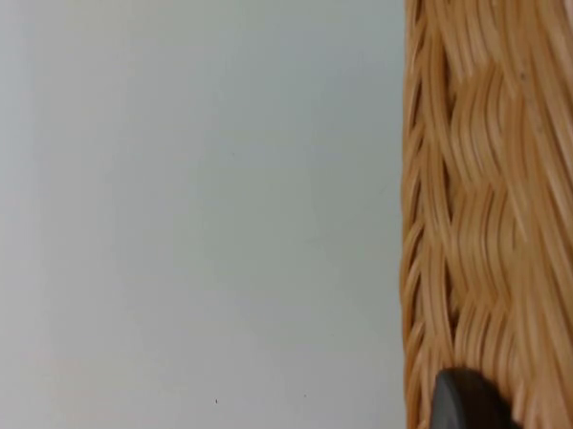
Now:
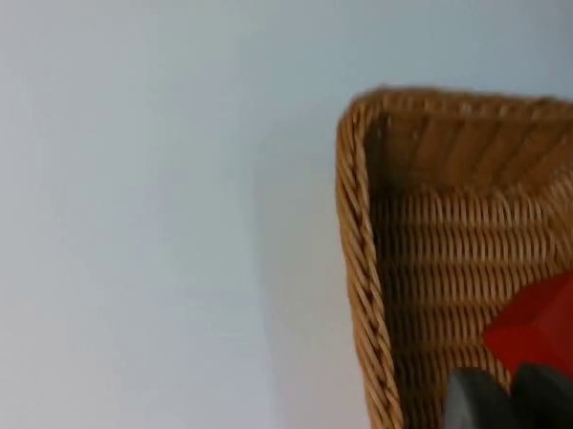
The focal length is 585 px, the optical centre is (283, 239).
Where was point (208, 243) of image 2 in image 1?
[279, 110]
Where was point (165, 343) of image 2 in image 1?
[209, 225]
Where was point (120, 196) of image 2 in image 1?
[176, 27]
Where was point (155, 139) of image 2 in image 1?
out of view
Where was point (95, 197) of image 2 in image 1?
[145, 22]
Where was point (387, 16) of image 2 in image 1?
out of view
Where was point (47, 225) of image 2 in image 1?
[79, 46]
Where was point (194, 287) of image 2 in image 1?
[254, 162]
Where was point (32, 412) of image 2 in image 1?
[27, 278]
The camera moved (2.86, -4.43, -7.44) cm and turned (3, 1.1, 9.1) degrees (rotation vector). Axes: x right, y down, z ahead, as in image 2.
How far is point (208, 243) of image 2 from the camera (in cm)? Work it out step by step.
Same point in image 1: (279, 110)
Lens distortion: small
With the camera's turn undone = (279, 110) rotated by (-3, -1.1, -9.1) degrees = (250, 145)
Shift in y = 145 - 243 = -98 px
Pixels from centre = 145 - 239 = -94 px
Depth = (focal length * move down - pixels from centre * move ahead) / shift = (585 * (-4.43) - (-94) * (-7.44)) / (-98) = (-2591.55 - 699.36) / (-98) = -3290.91 / (-98) = 33.6 cm
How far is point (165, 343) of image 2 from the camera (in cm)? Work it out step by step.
Same point in image 1: (209, 225)
Lens distortion: small
With the camera's turn undone = (209, 225) rotated by (-3, -1.1, -9.1) degrees = (199, 268)
Shift in y = 268 - 343 = -75 px
Pixels from centre = 268 - 239 = 29 px
Depth = (focal length * move down - pixels from centre * move ahead) / shift = (585 * (-4.43) - 29 * (-7.44)) / (-75) = (-2591.55 - (-215.76)) / (-75) = -2375.79 / (-75) = 31.7 cm
